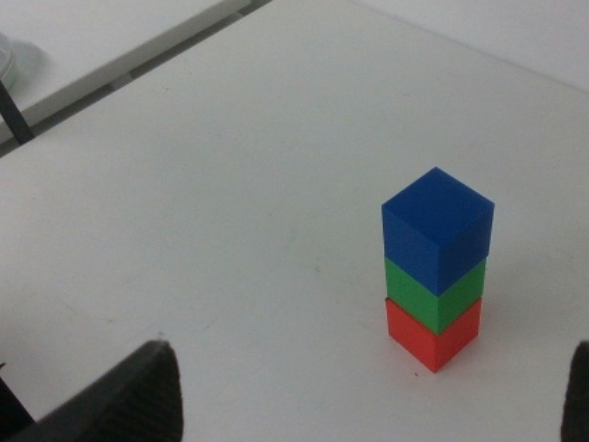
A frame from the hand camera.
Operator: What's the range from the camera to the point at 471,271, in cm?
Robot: 41.1 cm
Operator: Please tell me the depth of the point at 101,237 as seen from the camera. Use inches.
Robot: 24.3 in
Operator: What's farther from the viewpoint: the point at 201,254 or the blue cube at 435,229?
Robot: The point at 201,254
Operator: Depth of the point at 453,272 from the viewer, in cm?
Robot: 39.7 cm
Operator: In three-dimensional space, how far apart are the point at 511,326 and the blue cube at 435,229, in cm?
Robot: 16.6 cm
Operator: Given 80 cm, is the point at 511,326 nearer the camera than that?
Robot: Yep
